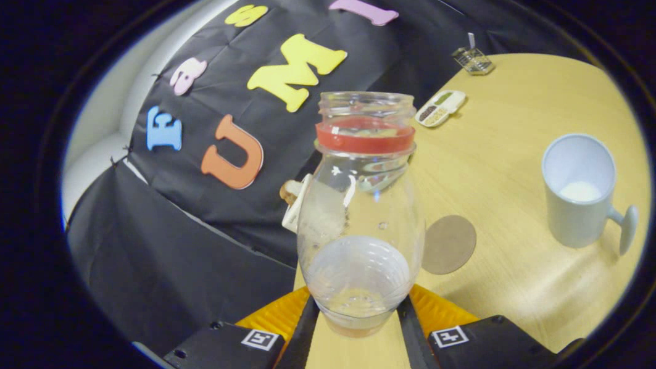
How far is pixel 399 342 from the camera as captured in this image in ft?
0.559

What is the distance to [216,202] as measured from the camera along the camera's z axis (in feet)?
2.847

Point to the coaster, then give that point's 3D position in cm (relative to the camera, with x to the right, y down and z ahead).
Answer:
[450, 245], at (16.8, 9.5, 22.6)

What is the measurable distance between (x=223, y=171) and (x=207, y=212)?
270 millimetres

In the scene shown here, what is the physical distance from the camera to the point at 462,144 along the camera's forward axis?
31.9 cm

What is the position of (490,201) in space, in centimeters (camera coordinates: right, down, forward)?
(21.9, 2.1, 20.3)

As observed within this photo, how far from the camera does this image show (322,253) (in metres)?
0.081

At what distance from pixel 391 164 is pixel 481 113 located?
425mm

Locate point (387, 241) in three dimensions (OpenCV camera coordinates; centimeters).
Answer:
(2.4, 2.6, 7.4)

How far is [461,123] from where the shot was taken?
360 mm

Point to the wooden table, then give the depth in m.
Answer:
(510, 161), 0.197 m

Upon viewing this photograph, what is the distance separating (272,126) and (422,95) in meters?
0.606

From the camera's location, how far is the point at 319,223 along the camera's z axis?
0.263ft

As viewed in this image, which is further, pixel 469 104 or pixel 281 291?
pixel 281 291

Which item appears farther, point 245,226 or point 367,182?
point 245,226

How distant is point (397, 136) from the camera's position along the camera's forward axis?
6.6cm

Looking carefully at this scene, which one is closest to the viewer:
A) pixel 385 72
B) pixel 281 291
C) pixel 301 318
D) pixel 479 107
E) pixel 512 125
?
pixel 301 318

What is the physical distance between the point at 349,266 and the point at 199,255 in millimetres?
978

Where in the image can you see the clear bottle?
[358, 222]

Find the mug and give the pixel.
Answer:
[578, 192]

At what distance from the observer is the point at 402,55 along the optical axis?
582mm
